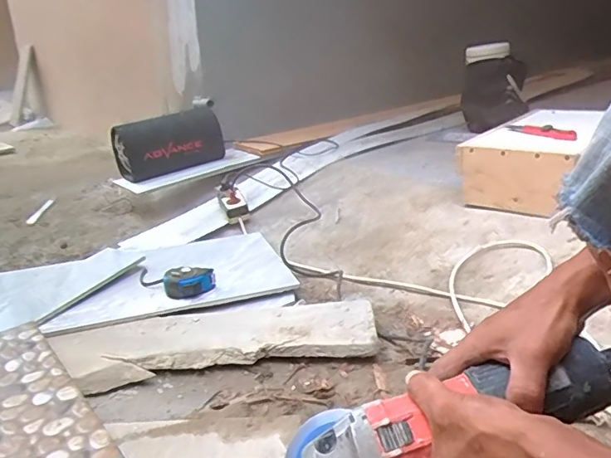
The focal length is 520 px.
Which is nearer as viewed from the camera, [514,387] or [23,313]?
[514,387]

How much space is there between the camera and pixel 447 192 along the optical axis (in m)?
1.153

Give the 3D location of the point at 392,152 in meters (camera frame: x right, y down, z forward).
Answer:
(0.254, -0.225, 1.531)

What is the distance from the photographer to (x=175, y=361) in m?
0.759

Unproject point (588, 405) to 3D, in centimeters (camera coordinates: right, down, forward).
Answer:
(21.2, 13.3, 39.2)

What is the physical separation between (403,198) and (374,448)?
852 millimetres

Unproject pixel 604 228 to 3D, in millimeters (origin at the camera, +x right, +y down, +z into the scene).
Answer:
(143, 0, 249)

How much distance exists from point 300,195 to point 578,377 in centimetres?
101.2

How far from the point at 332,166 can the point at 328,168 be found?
13 mm

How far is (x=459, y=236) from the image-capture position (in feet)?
3.289

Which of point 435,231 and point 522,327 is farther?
point 435,231

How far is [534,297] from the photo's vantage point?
0.414 metres

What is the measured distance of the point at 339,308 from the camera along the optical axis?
857mm

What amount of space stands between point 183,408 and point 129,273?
1.283ft

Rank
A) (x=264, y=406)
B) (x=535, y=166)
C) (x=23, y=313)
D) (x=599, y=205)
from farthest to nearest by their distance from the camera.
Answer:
(x=23, y=313)
(x=535, y=166)
(x=264, y=406)
(x=599, y=205)

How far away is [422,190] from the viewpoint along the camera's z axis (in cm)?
119.4

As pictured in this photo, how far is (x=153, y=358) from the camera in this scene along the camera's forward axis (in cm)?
75.3

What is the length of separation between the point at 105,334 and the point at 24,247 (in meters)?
0.613

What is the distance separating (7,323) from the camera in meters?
1.068

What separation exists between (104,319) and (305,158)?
2.695ft

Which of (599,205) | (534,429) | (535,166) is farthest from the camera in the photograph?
(535,166)

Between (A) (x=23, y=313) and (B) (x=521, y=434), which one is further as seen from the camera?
(A) (x=23, y=313)

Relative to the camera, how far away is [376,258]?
40.52 inches
